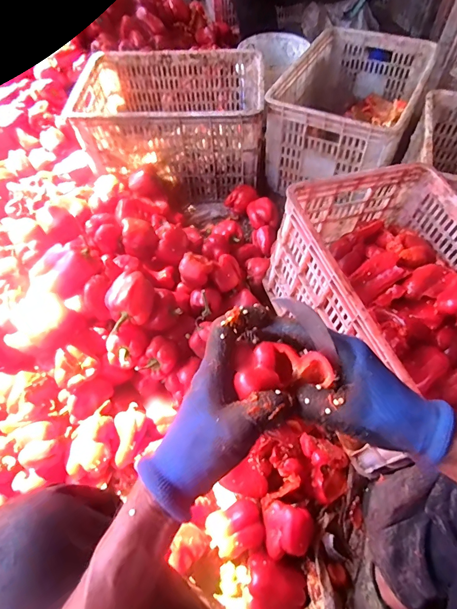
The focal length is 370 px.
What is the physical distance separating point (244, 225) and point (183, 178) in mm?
235

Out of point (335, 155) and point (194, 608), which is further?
point (335, 155)

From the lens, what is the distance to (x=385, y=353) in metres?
0.533

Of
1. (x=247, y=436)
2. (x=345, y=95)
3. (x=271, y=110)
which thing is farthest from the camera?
(x=345, y=95)

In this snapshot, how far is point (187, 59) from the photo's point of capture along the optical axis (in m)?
1.196

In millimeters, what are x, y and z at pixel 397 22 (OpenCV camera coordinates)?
(857, -1431, 1890)

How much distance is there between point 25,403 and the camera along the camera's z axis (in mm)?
704

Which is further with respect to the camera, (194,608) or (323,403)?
(194,608)

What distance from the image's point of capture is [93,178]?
45.08 inches

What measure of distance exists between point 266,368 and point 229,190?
0.968 metres

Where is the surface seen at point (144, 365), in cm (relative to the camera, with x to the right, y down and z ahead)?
(-16.5, 11.9, 72.8)

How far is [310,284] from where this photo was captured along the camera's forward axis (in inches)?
28.31

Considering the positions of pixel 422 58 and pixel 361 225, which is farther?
pixel 422 58

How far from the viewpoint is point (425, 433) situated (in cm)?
29.2

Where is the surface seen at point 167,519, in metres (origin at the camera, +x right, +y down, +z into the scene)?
(-0.044, 0.158, 0.273)

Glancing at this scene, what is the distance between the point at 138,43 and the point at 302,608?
172.8 cm

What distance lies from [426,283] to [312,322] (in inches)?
18.78

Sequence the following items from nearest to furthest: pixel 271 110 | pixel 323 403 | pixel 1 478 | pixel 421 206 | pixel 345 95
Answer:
pixel 323 403 → pixel 1 478 → pixel 421 206 → pixel 271 110 → pixel 345 95

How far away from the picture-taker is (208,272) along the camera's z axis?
856 millimetres

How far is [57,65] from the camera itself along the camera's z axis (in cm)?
129.3

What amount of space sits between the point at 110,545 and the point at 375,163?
999 mm

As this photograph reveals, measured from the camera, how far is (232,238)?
1.020 meters

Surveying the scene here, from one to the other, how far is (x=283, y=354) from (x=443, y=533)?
355 millimetres
